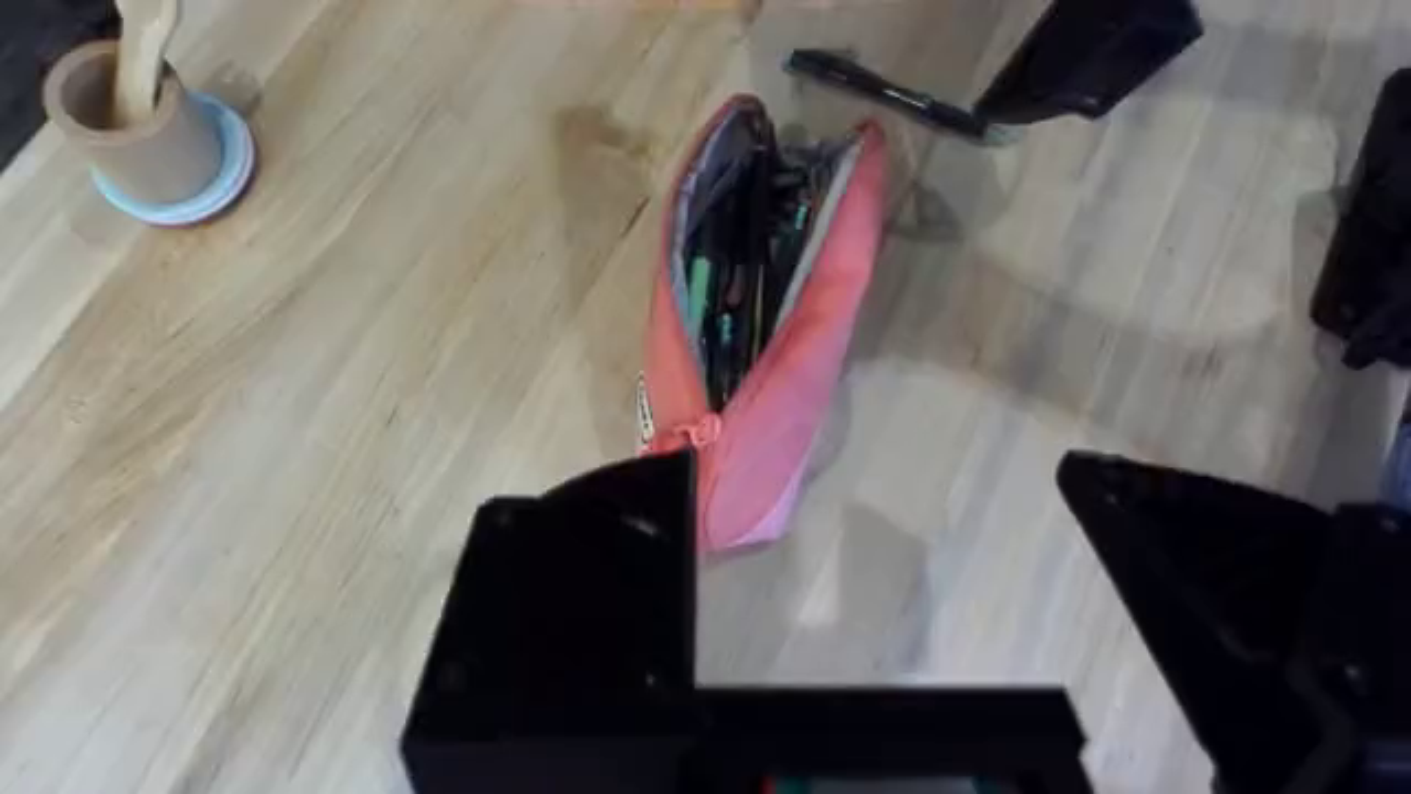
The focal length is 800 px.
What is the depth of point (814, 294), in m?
0.373
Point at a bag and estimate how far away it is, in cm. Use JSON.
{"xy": [728, 409], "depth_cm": 34.1}
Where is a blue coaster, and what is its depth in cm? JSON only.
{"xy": [184, 212], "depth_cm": 43.0}
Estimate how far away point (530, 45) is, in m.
0.487
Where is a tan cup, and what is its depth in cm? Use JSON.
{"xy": [159, 155], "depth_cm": 39.8}
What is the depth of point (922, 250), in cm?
47.2
